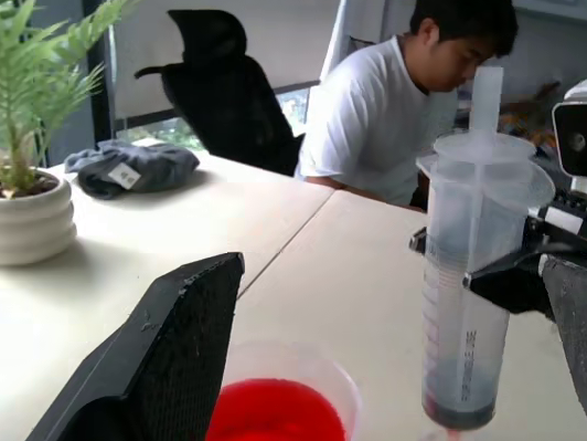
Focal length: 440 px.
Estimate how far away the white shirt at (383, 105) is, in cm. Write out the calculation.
True size ≈ 33.7 cm
Edges: (361, 188), (399, 47)
Size in pixels = sqrt((399 - 361)^2 + (188 - 47)^2) = 146 px
Distance = focal length * true size / size in pixels = 440 * 33.7 / 146 = 101.6 cm
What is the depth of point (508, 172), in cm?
17.3
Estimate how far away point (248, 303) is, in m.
0.450
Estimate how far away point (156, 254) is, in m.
0.494
